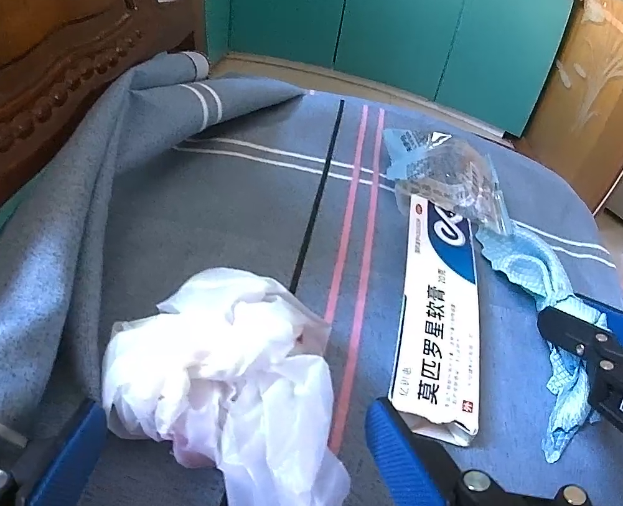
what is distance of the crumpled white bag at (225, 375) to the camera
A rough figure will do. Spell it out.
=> Four inches.
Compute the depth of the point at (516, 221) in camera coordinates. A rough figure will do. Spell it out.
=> Eleven inches.
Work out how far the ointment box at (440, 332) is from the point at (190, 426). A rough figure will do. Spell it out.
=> Four inches.
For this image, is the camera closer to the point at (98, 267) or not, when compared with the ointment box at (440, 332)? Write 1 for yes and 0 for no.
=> 1
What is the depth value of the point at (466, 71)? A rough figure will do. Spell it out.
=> Fifty-two inches.
